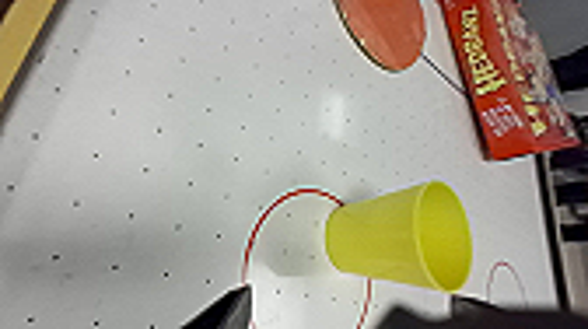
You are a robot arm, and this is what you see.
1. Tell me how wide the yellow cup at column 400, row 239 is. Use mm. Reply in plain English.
The true width of the yellow cup at column 400, row 239 is 57mm.
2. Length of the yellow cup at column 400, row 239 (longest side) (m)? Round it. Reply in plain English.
Measured along its longest side, the yellow cup at column 400, row 239 is about 0.10m.
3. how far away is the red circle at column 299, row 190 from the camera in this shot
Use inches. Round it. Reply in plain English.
Measured from the camera, the red circle at column 299, row 190 is 9in away.
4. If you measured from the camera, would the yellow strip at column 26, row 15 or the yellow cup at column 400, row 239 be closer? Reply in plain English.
Looking at the yellow strip at column 26, row 15 and the yellow cup at column 400, row 239, the camera sits closer to the yellow strip.
